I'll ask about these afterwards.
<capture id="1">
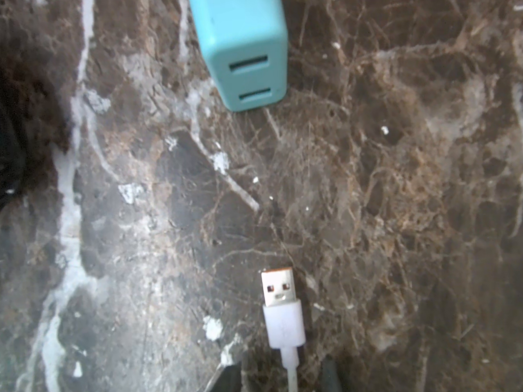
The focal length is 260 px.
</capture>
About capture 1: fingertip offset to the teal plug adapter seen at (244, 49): Left 12 mm, up 97 mm and forward 28 mm
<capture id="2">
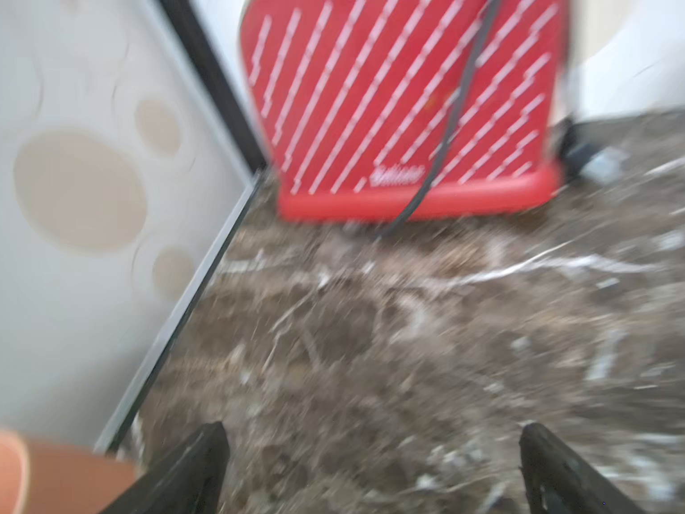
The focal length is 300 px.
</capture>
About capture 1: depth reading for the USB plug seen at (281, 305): 103 mm
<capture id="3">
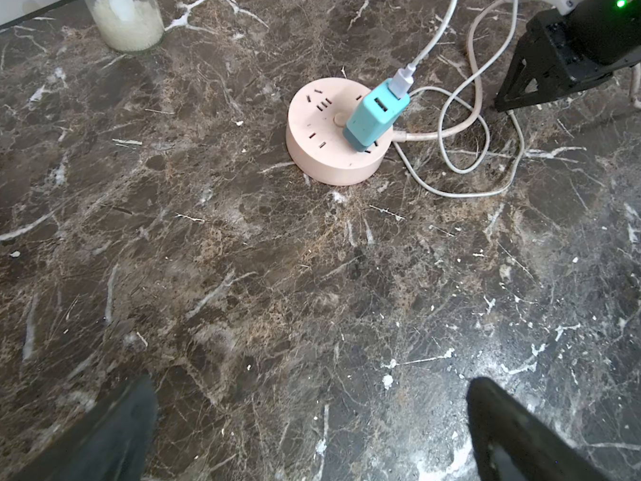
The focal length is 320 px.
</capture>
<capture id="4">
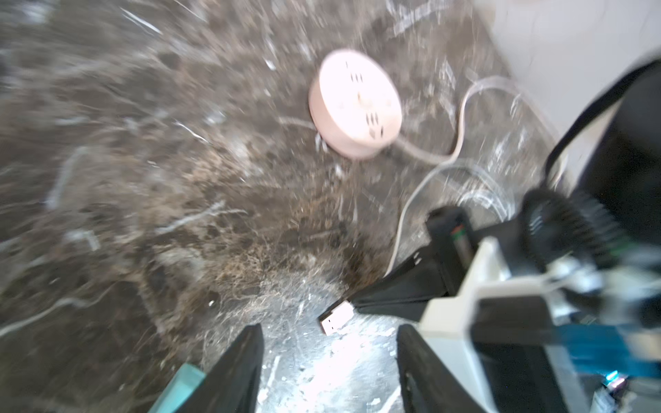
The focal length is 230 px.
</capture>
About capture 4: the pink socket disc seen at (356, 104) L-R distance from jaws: Right 28 mm
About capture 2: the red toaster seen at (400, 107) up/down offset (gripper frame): Up 86 mm
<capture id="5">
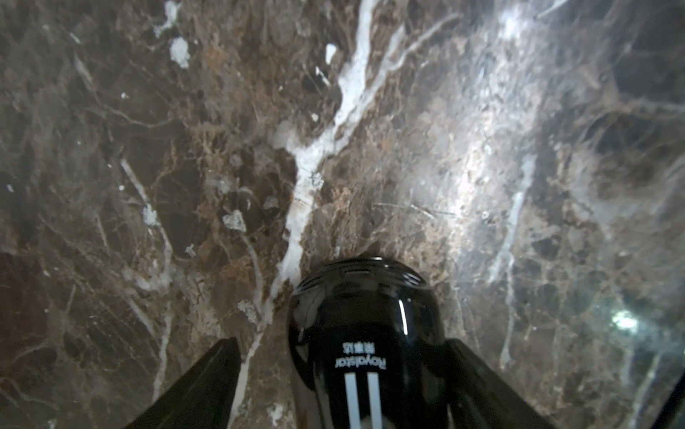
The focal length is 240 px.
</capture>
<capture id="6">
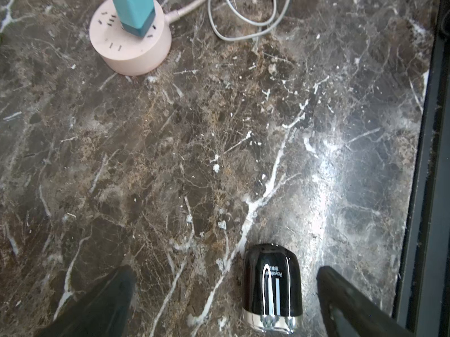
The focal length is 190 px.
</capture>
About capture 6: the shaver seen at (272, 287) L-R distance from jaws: Right 45 mm
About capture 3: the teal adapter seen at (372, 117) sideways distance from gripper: Right 49 mm
